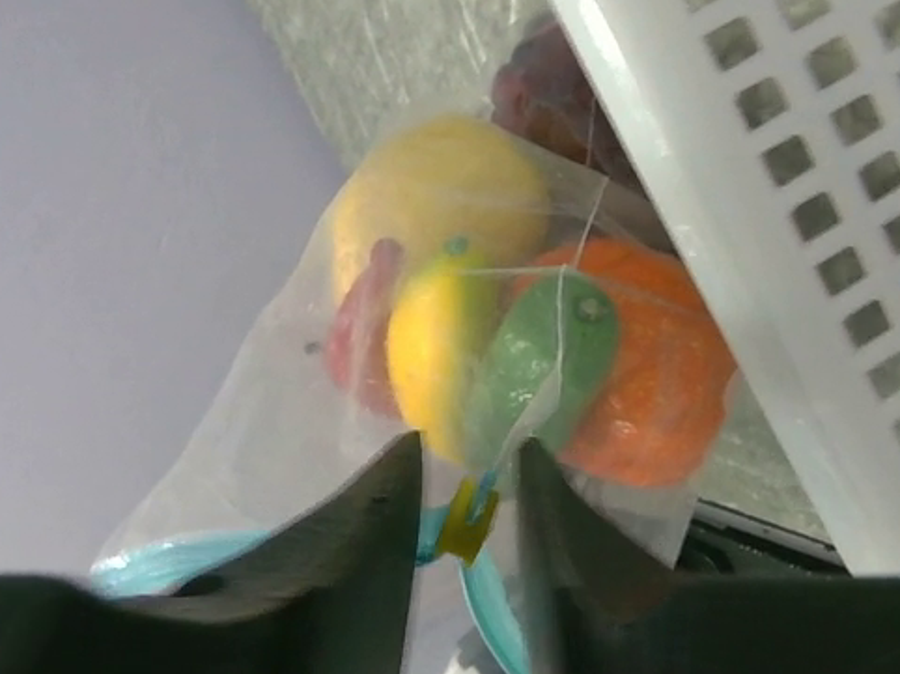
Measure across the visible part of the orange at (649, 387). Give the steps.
True span ~ 7.1 cm
Opposite edges: (643, 487), (659, 254)
Span in the image = sqrt((659 - 643)**2 + (487 - 254)**2) = 234 px
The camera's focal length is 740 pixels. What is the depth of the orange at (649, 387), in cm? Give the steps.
Distance from the camera = focal length * true span / span in the image = 740 * 7.1 / 234 = 22.5 cm
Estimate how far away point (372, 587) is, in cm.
9.4
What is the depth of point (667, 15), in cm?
11.3
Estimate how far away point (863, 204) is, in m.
0.121
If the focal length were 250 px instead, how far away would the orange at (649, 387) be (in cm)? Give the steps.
Distance from the camera = focal length * true span / span in the image = 250 * 7.1 / 234 = 7.6 cm
